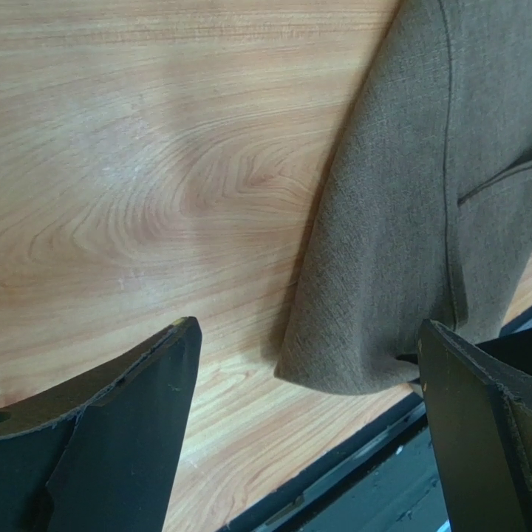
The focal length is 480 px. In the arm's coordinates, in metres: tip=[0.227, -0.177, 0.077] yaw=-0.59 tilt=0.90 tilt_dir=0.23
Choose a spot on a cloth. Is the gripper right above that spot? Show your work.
Cloth: at (459, 148)
Spot straight below the gripper: (198, 280)
Offset right in the picture ≈ 0.181 m
Offset up in the picture ≈ 0.054 m
Picture right, in the arm's axes = (cos(yaw), sin(yaw)) = (cos(-0.59), sin(-0.59)) = (0.831, -0.556)
Picture up, in the arm's axes = (-sin(yaw), cos(yaw)) = (0.556, 0.831)
Move = offset right × picture right + offset up × picture up = 0.181 × (0.831, -0.556) + 0.054 × (0.556, 0.831) = (0.180, -0.056) m
New position = tip + move = (0.227, -0.177) + (0.180, -0.056) = (0.407, -0.233) m
Distance to move = √(0.180² + (-0.056)²) = 0.189 m
Lined up (within 0.02 m)? 0.189 ≥ 0.02, so no
